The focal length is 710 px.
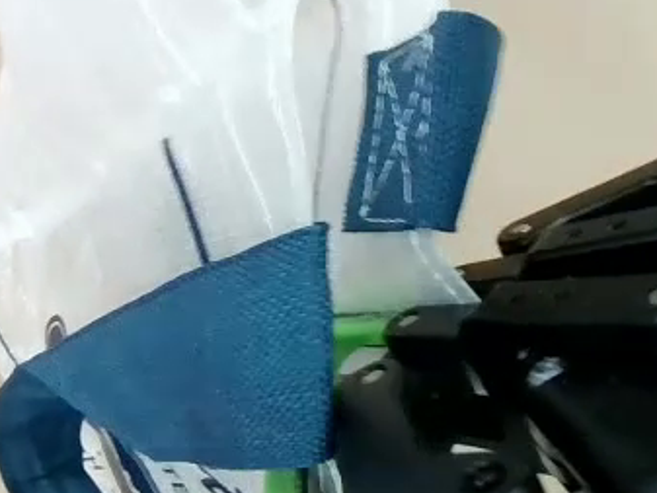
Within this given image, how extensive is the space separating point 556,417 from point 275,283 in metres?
0.048

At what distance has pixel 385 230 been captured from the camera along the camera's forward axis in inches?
4.98

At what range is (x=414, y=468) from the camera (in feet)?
0.307

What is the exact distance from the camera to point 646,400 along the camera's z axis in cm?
8.2

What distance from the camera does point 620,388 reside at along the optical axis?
0.087 metres

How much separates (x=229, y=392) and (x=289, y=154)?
1.66 inches

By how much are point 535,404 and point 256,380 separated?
0.045 m

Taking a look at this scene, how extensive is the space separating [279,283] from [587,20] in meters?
0.431

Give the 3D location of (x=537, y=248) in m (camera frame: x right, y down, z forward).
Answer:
(0.039, 0.000, 0.130)

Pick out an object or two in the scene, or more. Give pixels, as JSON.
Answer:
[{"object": "navy handle", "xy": [205, 363]}]

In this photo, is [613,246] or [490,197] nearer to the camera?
[613,246]

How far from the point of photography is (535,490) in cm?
8.1

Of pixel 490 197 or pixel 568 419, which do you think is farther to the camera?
pixel 490 197

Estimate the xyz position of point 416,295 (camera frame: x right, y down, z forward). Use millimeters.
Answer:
(16, 9, 131)

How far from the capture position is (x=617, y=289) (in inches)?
3.85

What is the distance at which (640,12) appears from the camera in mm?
480

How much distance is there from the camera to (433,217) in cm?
12.6
